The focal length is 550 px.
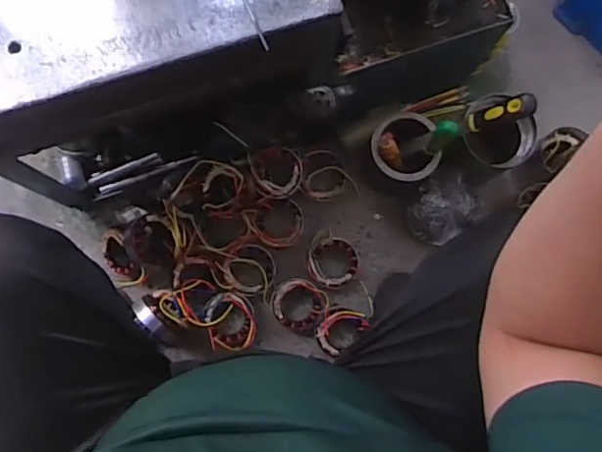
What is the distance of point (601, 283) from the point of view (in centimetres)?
39.1

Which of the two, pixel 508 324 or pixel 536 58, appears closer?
pixel 508 324

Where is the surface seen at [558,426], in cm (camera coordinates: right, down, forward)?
(18.1, 14.1, 38.8)

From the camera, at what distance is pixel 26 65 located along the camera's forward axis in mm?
573

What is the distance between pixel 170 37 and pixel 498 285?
1.344 feet

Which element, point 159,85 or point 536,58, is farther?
point 536,58

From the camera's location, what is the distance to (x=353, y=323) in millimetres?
992

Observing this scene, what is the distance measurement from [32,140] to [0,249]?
21.6 cm

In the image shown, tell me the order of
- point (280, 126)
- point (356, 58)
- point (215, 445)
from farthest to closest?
point (280, 126)
point (356, 58)
point (215, 445)

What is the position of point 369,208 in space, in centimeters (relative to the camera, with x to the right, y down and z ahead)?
(12.6, -3.2, 101.4)

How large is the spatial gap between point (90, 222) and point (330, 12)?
0.613 meters

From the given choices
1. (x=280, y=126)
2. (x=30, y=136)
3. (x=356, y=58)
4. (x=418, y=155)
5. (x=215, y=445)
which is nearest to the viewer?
(x=215, y=445)

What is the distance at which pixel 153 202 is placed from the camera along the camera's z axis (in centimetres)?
92.3

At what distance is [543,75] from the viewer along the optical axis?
3.569 ft

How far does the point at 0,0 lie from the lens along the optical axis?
581mm

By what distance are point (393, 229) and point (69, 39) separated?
0.618 m

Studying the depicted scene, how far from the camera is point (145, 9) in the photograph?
58.5cm

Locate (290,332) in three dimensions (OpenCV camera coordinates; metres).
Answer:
(-0.019, 0.186, 0.960)

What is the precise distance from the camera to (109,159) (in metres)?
0.975

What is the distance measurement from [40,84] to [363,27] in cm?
44.9

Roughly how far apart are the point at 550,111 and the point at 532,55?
12.3 centimetres

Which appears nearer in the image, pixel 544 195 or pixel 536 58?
pixel 544 195

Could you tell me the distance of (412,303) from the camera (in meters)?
0.571
